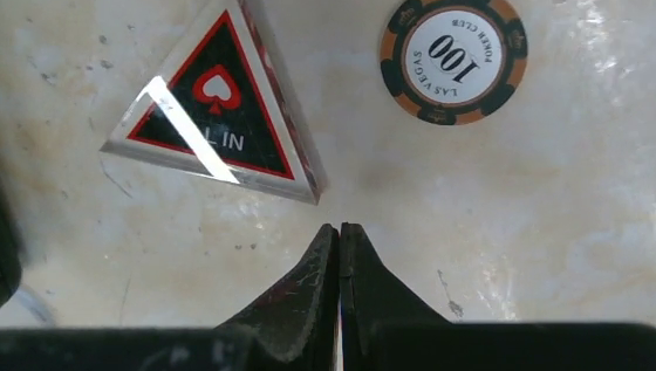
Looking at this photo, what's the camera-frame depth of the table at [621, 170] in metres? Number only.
0.147

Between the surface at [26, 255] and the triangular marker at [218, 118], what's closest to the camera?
triangular marker at [218, 118]

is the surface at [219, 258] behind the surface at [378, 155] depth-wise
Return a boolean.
True

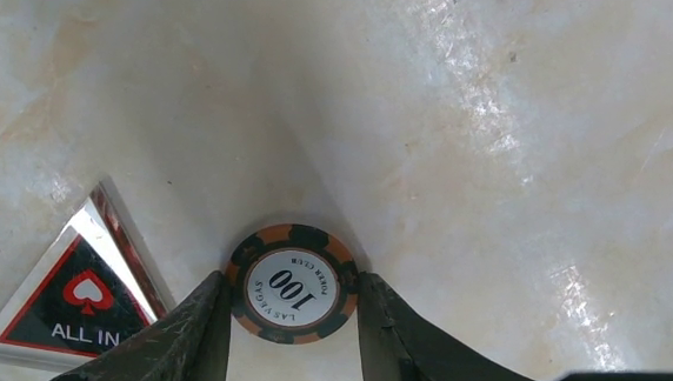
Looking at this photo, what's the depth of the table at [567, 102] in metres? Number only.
0.135

